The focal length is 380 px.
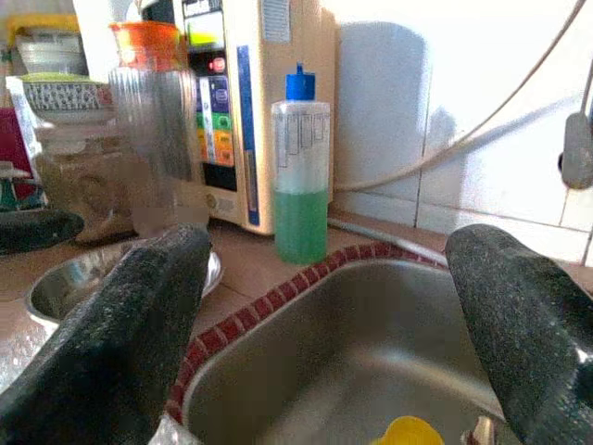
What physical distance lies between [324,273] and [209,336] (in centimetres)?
15.4

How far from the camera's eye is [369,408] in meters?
0.398

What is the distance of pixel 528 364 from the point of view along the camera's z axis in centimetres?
6.7

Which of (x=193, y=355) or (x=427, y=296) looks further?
(x=427, y=296)

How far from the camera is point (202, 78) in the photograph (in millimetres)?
428

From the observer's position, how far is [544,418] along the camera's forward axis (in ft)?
0.208

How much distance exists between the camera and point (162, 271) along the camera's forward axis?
0.234 feet

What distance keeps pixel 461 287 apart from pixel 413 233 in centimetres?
41.0

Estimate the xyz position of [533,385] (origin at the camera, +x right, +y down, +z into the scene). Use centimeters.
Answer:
(4.2, 3.0, 6.6)

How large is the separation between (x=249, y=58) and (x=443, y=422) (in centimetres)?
42.0

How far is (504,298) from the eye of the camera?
74 millimetres

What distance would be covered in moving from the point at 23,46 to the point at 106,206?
473 mm

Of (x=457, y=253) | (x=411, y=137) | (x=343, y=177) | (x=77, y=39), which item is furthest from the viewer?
(x=77, y=39)

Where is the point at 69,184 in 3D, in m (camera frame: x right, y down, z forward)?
(-0.258, -0.038, 0.421)

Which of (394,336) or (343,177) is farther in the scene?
(343,177)

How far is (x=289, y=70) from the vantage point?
402 mm

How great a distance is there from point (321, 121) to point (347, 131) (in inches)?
7.04

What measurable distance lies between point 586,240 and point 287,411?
362mm

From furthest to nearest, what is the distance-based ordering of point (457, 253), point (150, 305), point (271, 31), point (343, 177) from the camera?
point (343, 177) → point (271, 31) → point (457, 253) → point (150, 305)

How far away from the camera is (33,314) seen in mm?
270

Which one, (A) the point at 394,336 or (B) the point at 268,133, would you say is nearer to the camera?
(B) the point at 268,133

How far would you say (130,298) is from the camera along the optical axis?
6.3 cm

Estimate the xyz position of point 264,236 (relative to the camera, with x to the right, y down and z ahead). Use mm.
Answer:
(-40, 24, 470)
